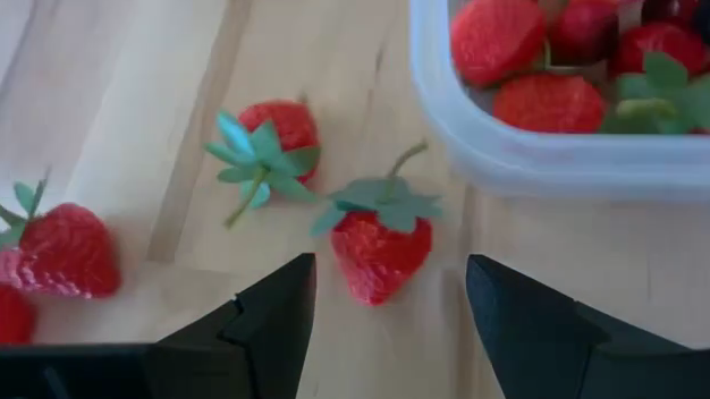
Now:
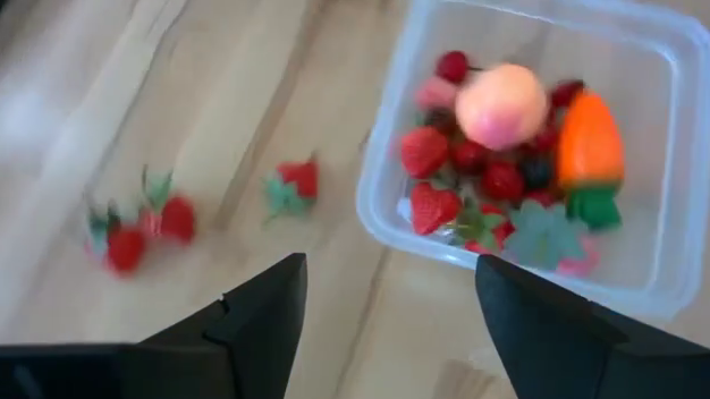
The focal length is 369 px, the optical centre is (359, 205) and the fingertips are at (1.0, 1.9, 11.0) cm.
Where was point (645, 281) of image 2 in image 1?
out of view
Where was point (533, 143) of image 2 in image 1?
out of view
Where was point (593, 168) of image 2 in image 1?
out of view
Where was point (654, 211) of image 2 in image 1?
out of view
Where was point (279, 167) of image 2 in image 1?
[243, 113]
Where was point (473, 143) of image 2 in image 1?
[583, 1]
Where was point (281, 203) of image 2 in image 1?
[256, 175]
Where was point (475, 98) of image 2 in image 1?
out of view
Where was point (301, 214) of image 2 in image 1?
[295, 193]
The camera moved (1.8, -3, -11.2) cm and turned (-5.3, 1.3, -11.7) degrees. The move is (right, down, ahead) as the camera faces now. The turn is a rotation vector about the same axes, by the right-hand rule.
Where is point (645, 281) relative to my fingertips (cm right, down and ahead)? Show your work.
Same point in image 1: out of view, so can't triangulate
Depth ≈ 23.2 cm
Right of the camera ≈ 18.3 cm
Down from the camera ≈ 4.8 cm
Offset = (right, down, depth) - fingertips = (18.3, 4.8, 23.2) - (1.0, 1.9, 11.0) = (17.3, 2.9, 12.2) cm
Is that point where the fingertips would close? no
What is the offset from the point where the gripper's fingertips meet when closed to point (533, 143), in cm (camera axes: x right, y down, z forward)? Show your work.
Same point in image 1: out of view, so can't triangulate
Depth ≈ 22.7 cm
Right of the camera = (x - centre x) × depth / focal length = (533 - 359) × 22.7 / 369 = 10.7 cm
Down from the camera = (y - centre y) × depth / focal length = (143 - 205) × 22.7 / 369 = -3.8 cm
Offset = (right, down, depth) - fingertips = (10.7, -3.8, 22.7) - (1.0, 1.9, 11.0) = (9.7, -5.7, 11.7) cm
Is that point where the fingertips would close? no
